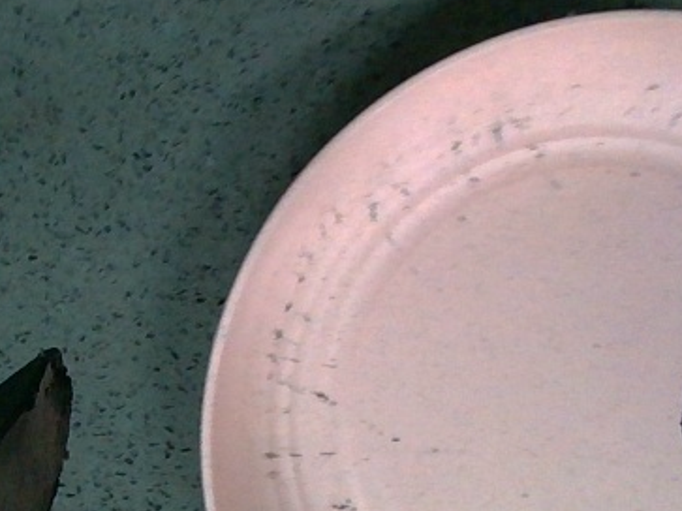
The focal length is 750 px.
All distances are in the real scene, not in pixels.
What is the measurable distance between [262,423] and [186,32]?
0.11 meters

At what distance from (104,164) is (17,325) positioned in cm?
5.4

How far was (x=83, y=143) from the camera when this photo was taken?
214 mm

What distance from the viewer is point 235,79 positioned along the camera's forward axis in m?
0.21

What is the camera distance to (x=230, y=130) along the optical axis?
21.6 cm

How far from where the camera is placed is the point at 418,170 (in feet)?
0.69

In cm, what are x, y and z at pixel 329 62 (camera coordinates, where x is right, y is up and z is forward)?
(-0.3, 5.6, 21.6)

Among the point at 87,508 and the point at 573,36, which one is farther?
the point at 87,508

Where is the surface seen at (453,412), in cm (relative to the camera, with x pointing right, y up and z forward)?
(3.3, -4.6, 22.3)

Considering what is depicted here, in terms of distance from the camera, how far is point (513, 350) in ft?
0.73

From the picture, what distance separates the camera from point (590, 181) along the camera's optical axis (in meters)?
0.22

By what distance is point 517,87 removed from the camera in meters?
0.20

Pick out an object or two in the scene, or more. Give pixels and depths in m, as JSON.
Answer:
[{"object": "pink plate", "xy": [575, 361], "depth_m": 0.223}]

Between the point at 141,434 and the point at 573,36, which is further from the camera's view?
the point at 141,434

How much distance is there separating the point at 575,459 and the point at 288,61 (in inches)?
5.64

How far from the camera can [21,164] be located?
214mm

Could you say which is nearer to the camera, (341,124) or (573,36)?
(573,36)

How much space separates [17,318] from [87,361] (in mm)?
24
